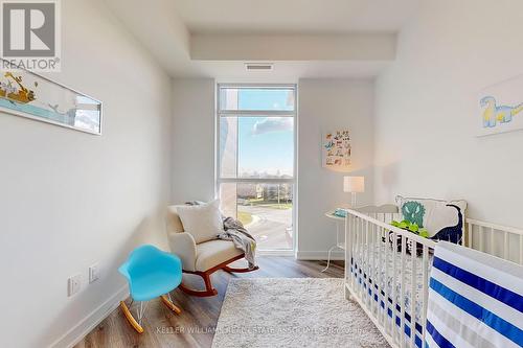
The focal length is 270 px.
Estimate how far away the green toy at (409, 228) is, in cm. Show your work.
Endpoints: (390, 221), (428, 235)
Actual span ≈ 30.8 cm
Span in the image = √((428 − 390)² + (235 − 221)²) = 40 px
Distance = focal length × actual span / span in the image = 270 × 30.8 / 40 = 207.9 cm
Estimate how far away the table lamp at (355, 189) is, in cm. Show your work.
Endpoints: (353, 175), (353, 207)
Actual span ≈ 34.2 cm
Span in the image = 207 − 175 = 32 px
Distance = focal length × actual span / span in the image = 270 × 34.2 / 32 = 288.6 cm
